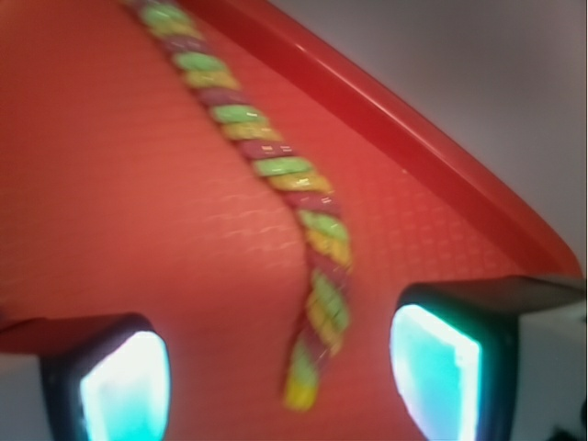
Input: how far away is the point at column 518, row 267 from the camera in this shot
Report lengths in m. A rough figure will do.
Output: 0.15 m
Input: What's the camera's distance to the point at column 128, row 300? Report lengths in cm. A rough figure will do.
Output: 13 cm
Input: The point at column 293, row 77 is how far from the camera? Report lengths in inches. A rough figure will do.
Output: 6 in
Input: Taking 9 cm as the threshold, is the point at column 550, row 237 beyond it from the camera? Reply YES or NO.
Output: YES
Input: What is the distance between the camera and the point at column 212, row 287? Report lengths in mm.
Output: 130 mm
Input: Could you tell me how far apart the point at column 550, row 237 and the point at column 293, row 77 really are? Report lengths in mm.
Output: 151 mm
